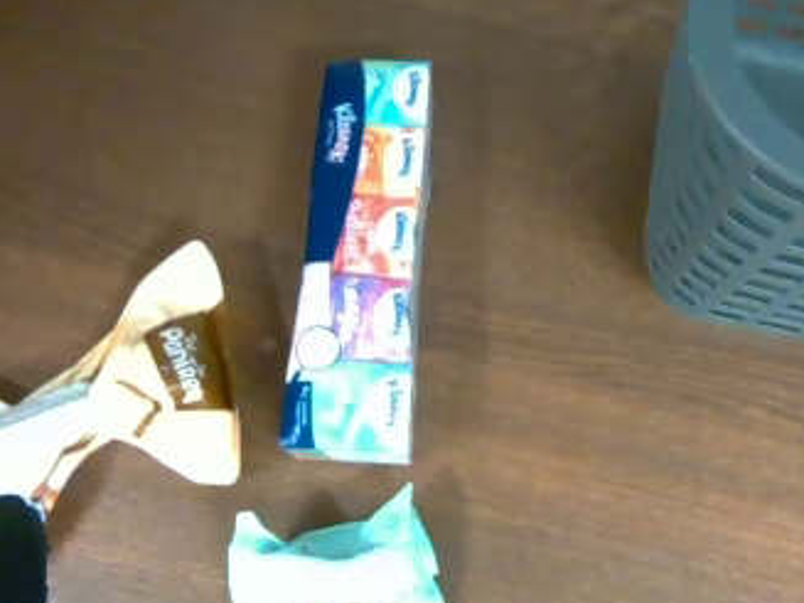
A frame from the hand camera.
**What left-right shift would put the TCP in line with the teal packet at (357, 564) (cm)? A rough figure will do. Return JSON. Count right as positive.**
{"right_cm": -7}

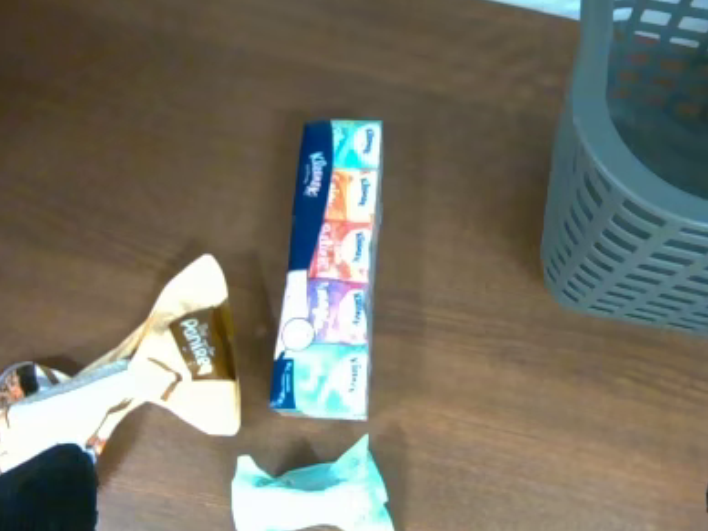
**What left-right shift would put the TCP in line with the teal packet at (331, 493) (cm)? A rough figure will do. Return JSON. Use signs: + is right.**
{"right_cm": -7}

